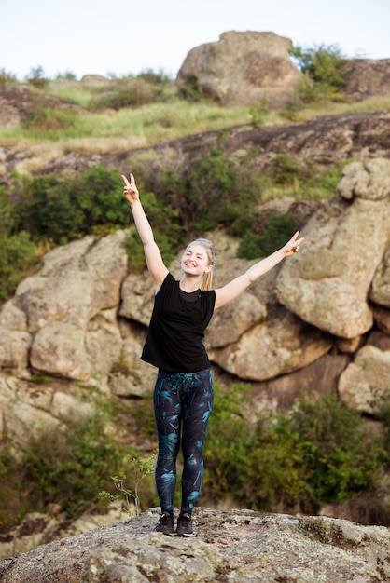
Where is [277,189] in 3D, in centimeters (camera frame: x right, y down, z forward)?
(226, -280, 2047)

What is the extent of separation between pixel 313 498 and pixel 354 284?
189 inches

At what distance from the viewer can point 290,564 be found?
4742mm

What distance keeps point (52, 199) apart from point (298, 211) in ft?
21.4

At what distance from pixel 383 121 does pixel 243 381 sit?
9.88 metres

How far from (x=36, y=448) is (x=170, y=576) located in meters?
11.6

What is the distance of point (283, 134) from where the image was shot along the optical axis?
23281mm

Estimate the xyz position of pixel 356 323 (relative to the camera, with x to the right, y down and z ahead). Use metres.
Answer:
(3.54, 0.70, 16.38)

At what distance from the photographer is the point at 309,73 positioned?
34438mm

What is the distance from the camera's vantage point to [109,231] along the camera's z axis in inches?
780

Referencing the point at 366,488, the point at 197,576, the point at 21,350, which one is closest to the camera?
the point at 197,576

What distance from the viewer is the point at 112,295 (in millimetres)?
18656

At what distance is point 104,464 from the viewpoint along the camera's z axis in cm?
1502

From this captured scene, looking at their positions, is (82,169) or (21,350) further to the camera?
(82,169)

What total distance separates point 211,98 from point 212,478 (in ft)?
70.6

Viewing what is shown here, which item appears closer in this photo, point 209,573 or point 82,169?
point 209,573

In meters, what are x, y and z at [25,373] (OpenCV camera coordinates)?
(-3.88, 1.89, 17.12)

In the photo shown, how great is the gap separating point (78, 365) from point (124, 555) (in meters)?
13.1

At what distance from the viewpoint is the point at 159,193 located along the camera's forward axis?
20.8 m

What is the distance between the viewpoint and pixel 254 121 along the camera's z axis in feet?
83.3

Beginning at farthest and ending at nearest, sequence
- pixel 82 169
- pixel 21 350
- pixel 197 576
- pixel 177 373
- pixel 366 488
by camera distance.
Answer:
pixel 82 169
pixel 21 350
pixel 366 488
pixel 177 373
pixel 197 576

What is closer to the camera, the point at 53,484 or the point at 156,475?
the point at 156,475

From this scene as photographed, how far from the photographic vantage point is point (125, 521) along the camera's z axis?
5.98 metres
